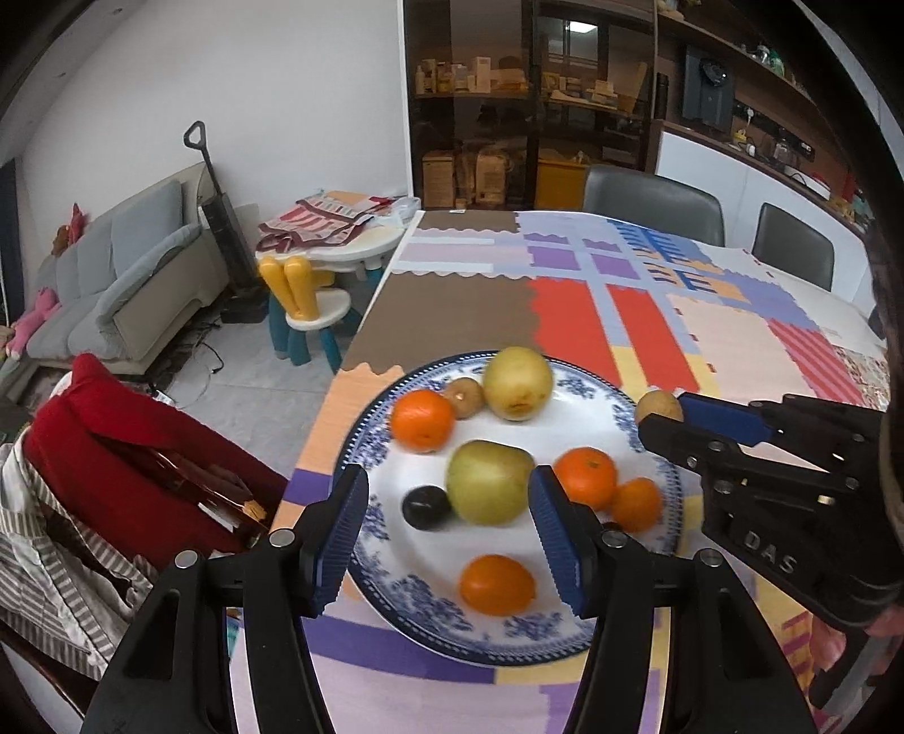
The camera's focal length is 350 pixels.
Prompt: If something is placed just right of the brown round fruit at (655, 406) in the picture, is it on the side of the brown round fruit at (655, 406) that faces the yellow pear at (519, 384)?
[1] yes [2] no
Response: 2

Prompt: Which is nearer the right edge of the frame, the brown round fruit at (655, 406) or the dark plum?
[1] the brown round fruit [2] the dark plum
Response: 1

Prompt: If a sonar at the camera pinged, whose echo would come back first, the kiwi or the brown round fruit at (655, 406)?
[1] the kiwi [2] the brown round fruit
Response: 2

